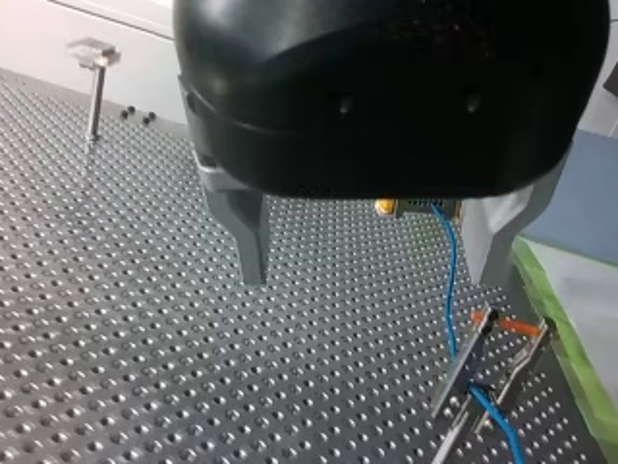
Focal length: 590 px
How far are the spot at (28,376) and the spot at (70,360) from each other, in inches? Roughly is fine.
=> 1in.
How far from the camera would you say the spot at (304,319) is?
[A] 12in [B] 20in
=> [B]
Guess how far the spot at (414,329) is from the lens.
[A] 7in [B] 12in [C] 21in
=> [C]
Any idea how far the spot at (414,329) is from the spot at (128,221)?
[A] 21in [B] 38in [C] 11in
=> [C]
